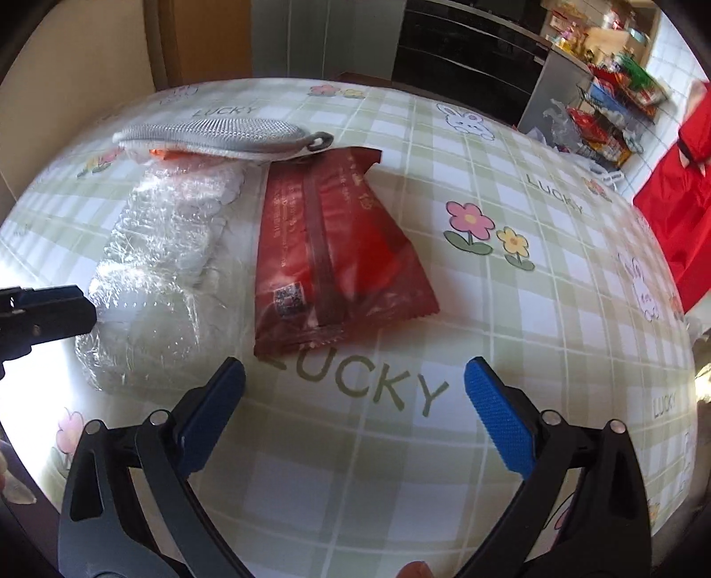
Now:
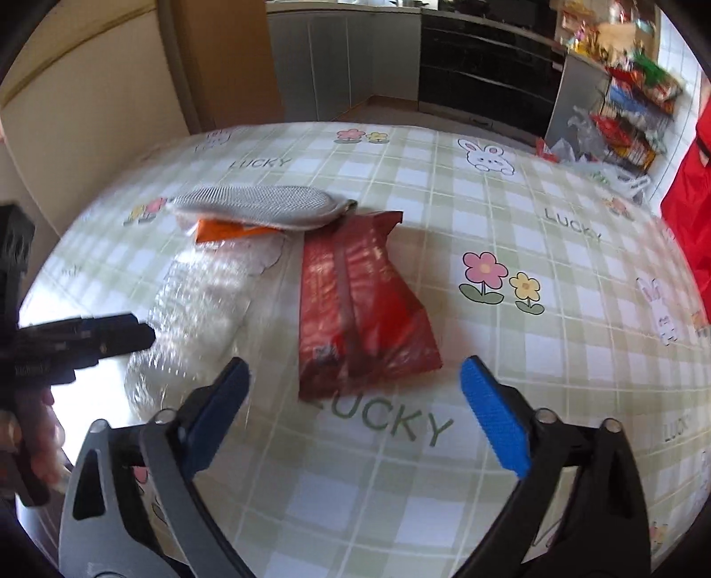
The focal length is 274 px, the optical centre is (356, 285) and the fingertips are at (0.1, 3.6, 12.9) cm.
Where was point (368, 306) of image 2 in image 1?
[344, 237]
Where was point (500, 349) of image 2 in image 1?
[493, 303]
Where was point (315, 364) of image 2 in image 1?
[276, 311]
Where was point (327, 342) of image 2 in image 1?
[292, 282]
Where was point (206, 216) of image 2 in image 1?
[160, 147]
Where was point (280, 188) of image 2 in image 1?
[242, 120]
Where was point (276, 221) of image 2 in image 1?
[235, 149]
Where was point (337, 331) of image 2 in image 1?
[304, 268]
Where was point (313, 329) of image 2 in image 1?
[274, 267]
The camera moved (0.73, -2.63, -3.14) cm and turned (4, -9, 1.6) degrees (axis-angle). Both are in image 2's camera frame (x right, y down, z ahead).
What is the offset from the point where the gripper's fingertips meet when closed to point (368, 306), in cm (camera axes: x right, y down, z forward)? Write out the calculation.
Same point in image 1: (344, 237)
Lens distortion: small
Corrected for the turn = (344, 237) rotated by (-4, 9, -1.6) degrees = (386, 256)
Shift in y = 256 - 306 = -50 px
Pixels from centre = 256 - 285 = -29 px
Depth = (focal length · move down - pixels from centre · move ahead) / shift = (274 · (-2.63) - (-29) · (-3.14)) / (-50) = (-720.62 - 91.06) / (-50) = -811.68 / (-50) = 16.2 cm
Right of the camera = (x - centre x) · depth / focal length = (368 - 356) · 16.2 / 274 = 0.7 cm
Down from the camera = (y - centre y) · depth / focal length = (306 - 285) · 16.2 / 274 = 1.2 cm
Offset = (right, down, depth) - fingertips = (0.7, 1.2, 16.2) - (0.1, 3.6, 12.9) = (0.6, -2.4, 3.3) cm
Between the fingers? no
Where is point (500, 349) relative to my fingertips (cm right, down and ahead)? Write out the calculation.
Same point in image 1: (493, 303)
Lens distortion: too large to triangulate
Estimated depth ≈ 17.0 cm
Right of the camera ≈ 10.1 cm
Down from the camera ≈ 4.5 cm
Offset = (right, down, depth) - fingertips = (10.1, 4.5, 17.0) - (0.1, 3.6, 12.9) = (10.0, 0.9, 4.1) cm
Between the fingers? no
